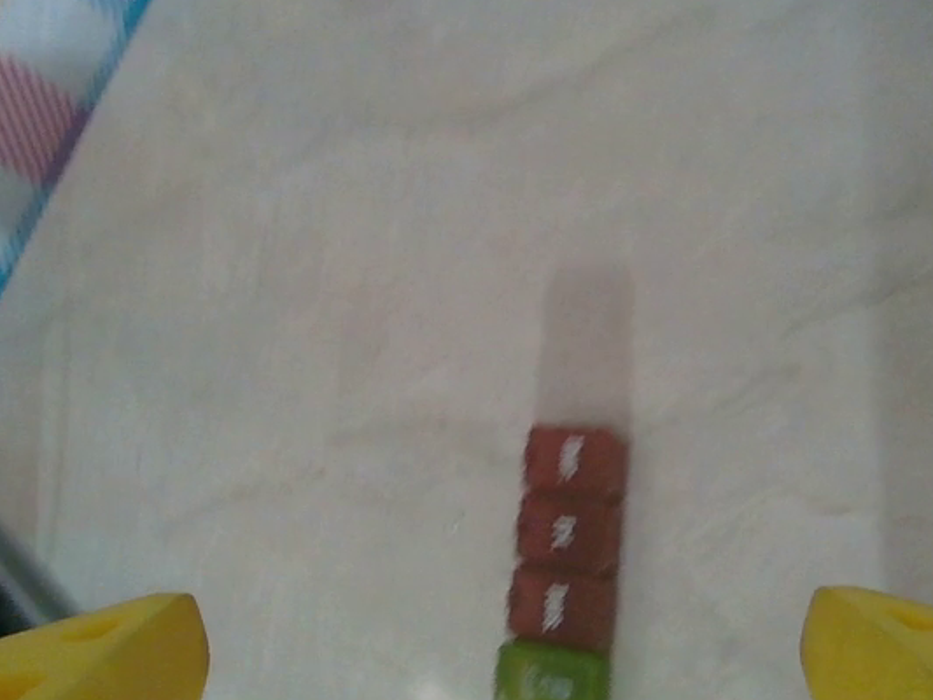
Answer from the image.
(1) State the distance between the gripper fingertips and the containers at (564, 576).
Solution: 0.179 m
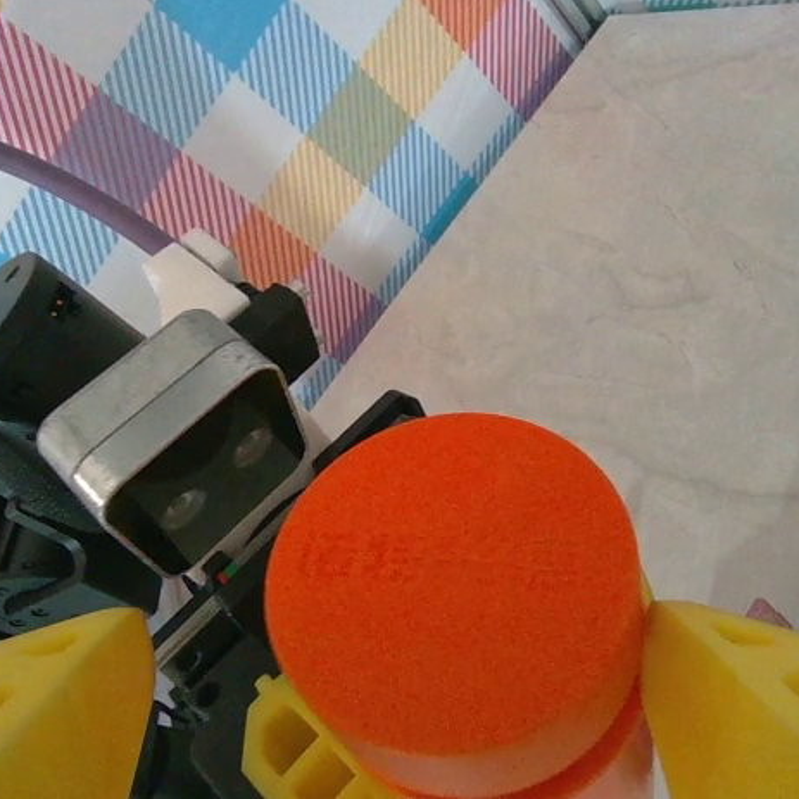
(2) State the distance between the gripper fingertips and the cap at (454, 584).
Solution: 0.016 m
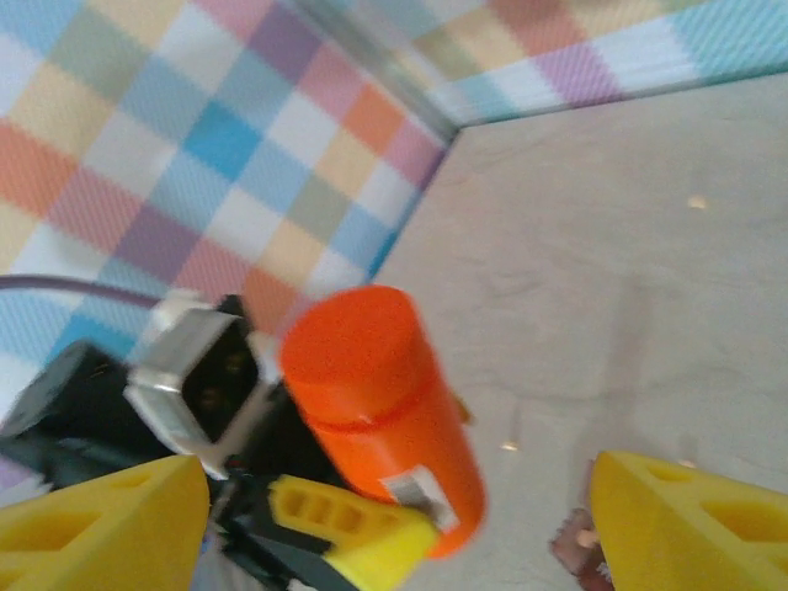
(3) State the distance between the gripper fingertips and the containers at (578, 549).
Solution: 0.307 m
